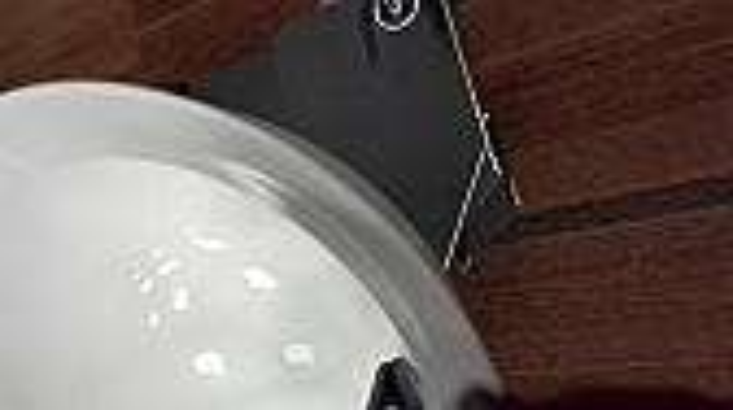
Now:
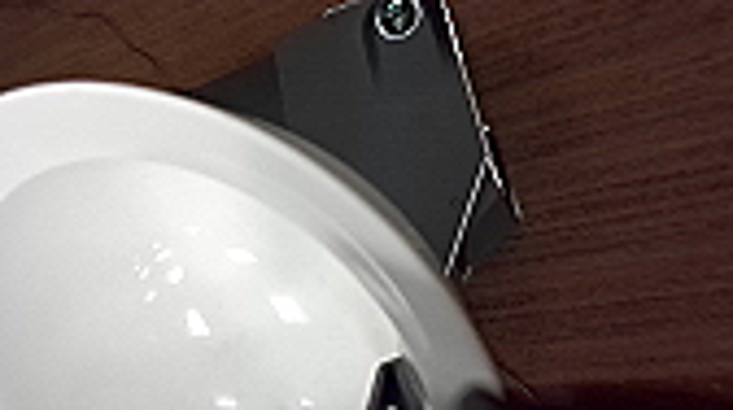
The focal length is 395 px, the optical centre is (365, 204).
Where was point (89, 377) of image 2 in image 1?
[81, 231]
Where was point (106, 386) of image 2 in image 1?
[98, 240]
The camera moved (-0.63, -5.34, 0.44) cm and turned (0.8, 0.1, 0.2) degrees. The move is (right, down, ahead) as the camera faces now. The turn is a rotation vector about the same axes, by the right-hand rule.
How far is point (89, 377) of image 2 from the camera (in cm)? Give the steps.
Match in image 1: (81, 231)
Lens distortion: small
With the camera's turn undone = (81, 231) rotated by (-0.8, -0.1, -0.2) degrees = (80, 238)
Shift in y = 238 - 377 = -139 px
Pixels from centre = 238 - 204 = 34 px
Depth = (focal length * move down - pixels from centre * move ahead) / shift = (395 * (-5.34) - 34 * 0.44) / (-139) = (-2109.3 - 14.96) / (-139) = -2124.26 / (-139) = 15.3 cm
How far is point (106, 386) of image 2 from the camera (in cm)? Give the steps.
Match in image 1: (98, 240)
Lens distortion: small
With the camera's turn undone = (98, 240) rotated by (-0.8, -0.1, -0.2) degrees = (97, 247)
Shift in y = 247 - 386 = -139 px
Pixels from centre = 247 - 204 = 43 px
Depth = (focal length * move down - pixels from centre * move ahead) / shift = (395 * (-5.34) - 43 * 0.44) / (-139) = (-2109.3 - 18.92) / (-139) = -2128.22 / (-139) = 15.3 cm
